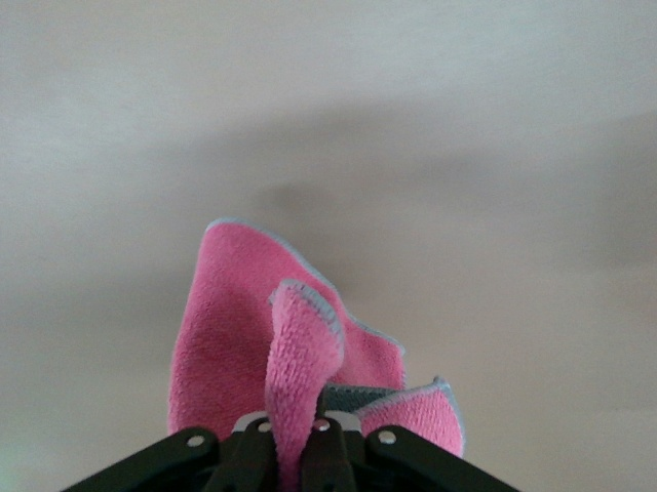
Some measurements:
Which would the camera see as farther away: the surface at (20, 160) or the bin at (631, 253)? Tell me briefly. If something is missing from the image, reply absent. absent
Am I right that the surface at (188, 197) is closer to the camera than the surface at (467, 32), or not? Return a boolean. False
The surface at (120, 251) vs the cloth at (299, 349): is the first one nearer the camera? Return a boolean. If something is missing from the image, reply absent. False
